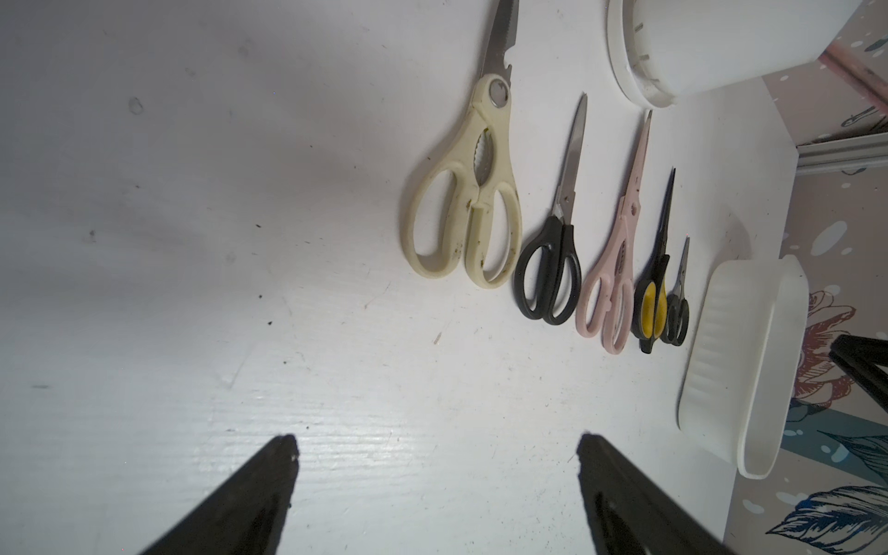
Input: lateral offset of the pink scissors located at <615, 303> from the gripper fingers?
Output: 159 mm right
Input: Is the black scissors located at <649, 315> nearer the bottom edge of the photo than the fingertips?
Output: no
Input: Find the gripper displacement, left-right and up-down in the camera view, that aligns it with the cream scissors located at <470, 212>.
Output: 19 mm right, then 30 mm up
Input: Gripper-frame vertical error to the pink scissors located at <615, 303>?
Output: 63 mm down
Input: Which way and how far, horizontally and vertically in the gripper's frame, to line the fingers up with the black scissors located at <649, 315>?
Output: 209 mm right, then 88 mm down
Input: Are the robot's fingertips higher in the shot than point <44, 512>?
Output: yes
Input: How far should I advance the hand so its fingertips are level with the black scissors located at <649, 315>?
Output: approximately 195 mm
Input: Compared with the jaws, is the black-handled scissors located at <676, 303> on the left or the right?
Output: right
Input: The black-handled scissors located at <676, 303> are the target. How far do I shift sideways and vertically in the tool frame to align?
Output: 269 mm right, then 101 mm down
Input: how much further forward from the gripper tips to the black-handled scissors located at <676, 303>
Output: approximately 236 mm
